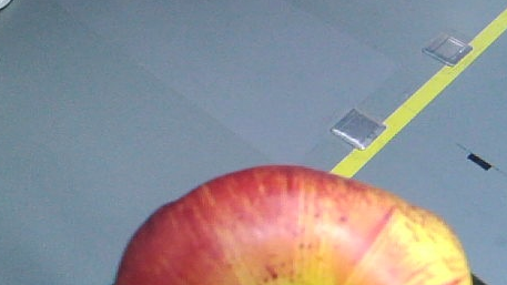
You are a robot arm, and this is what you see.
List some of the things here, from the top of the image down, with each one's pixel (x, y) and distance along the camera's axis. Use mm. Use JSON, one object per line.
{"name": "metal floor socket cover", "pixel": [447, 49], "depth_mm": 1775}
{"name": "metal floor socket cover", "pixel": [357, 129], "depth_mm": 1581}

